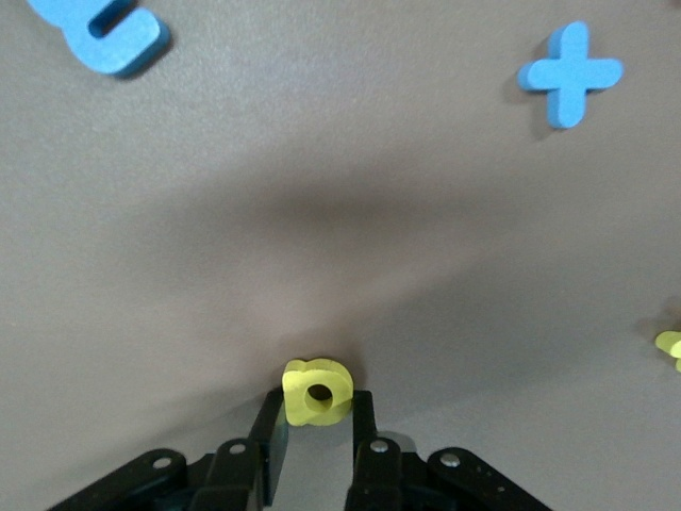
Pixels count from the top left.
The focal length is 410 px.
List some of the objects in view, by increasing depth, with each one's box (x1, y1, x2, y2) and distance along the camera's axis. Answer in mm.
- blue foam number: [28, 0, 170, 77]; 113 mm
- blue plus sign: [517, 21, 624, 129]; 125 mm
- yellow foam piece: [282, 359, 353, 426]; 148 mm

